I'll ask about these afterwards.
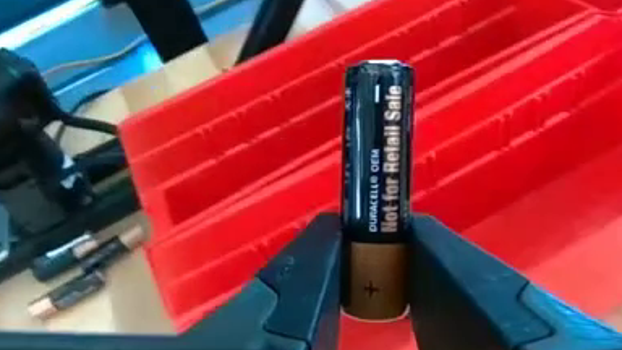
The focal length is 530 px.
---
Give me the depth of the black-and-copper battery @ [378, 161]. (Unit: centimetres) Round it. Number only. 10
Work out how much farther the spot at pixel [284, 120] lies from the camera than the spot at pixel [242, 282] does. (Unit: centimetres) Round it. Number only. 7
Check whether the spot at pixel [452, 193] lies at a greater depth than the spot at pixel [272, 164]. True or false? false
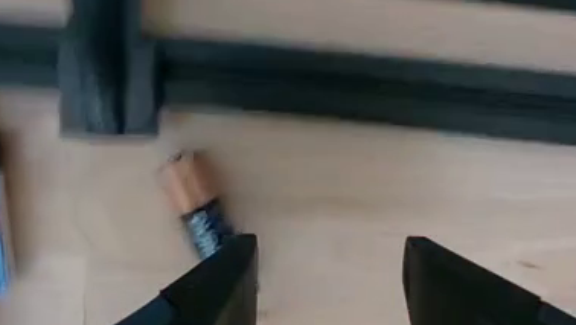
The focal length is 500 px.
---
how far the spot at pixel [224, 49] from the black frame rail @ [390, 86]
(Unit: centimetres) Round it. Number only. 5
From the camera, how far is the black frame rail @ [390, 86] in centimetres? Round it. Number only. 15
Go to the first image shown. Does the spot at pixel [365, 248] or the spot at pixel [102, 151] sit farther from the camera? spot at pixel [102, 151]
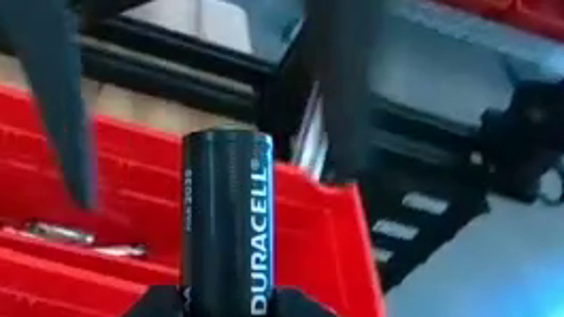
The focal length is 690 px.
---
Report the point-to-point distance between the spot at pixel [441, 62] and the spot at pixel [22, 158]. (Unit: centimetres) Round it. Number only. 231
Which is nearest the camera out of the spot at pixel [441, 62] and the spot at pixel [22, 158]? spot at pixel [22, 158]
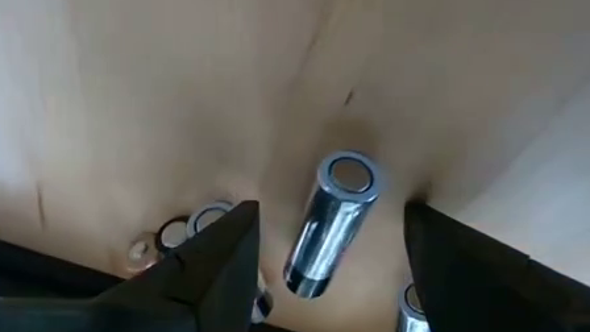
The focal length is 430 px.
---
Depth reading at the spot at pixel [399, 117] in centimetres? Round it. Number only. 9
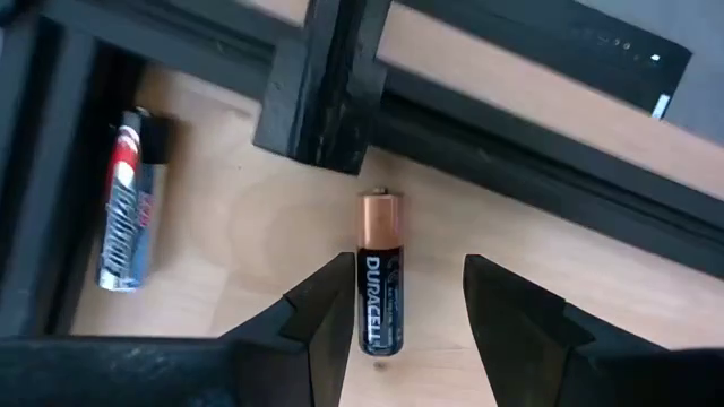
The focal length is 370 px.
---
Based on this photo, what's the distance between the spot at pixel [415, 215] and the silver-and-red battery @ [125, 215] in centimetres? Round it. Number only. 8
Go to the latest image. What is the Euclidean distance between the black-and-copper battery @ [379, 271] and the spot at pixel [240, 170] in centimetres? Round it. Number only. 5
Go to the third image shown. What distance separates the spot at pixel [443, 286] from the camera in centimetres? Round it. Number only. 188
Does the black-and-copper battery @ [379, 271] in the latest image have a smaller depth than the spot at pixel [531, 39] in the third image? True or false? true
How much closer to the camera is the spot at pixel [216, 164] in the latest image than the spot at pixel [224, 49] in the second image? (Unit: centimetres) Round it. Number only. 3
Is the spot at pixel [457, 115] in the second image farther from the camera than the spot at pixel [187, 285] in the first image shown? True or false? false
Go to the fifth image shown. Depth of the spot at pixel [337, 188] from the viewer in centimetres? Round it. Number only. 11
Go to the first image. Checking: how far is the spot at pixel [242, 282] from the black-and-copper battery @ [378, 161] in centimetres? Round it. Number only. 19
